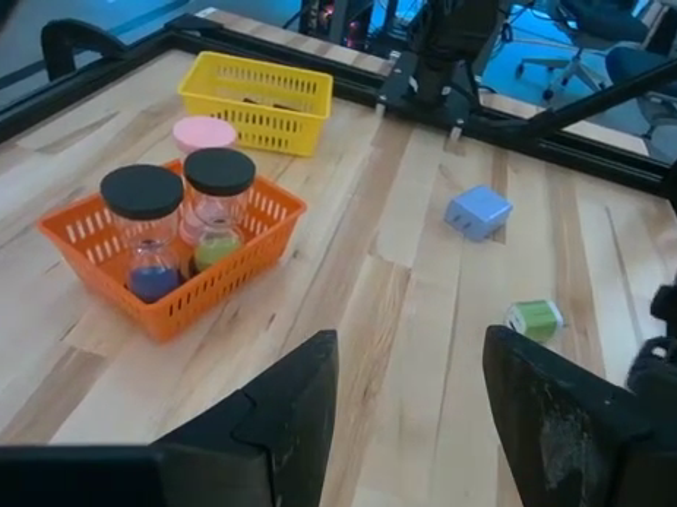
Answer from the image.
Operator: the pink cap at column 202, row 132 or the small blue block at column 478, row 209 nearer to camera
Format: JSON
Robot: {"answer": "pink cap"}
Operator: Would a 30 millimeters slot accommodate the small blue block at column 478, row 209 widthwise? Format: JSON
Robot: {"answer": false}
